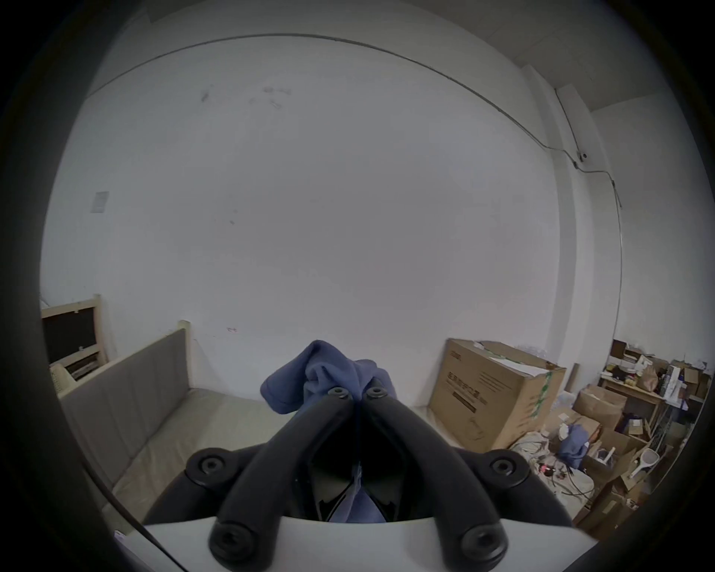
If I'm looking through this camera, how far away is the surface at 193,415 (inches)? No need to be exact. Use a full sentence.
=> The estimated depth of the surface at 193,415 from the camera is 26 inches.
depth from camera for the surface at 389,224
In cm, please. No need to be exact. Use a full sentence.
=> The camera is separated from the surface at 389,224 by 108 centimeters.
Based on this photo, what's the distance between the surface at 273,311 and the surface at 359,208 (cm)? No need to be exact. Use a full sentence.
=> The vector from the surface at 273,311 to the surface at 359,208 has a length of 68 centimeters.
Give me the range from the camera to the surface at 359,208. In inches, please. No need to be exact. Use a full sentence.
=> From where the picture was taken, the surface at 359,208 is about 41 inches away.
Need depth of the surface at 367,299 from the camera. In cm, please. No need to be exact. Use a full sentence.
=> The depth of the surface at 367,299 is 109 centimeters.
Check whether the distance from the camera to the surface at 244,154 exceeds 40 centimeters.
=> yes
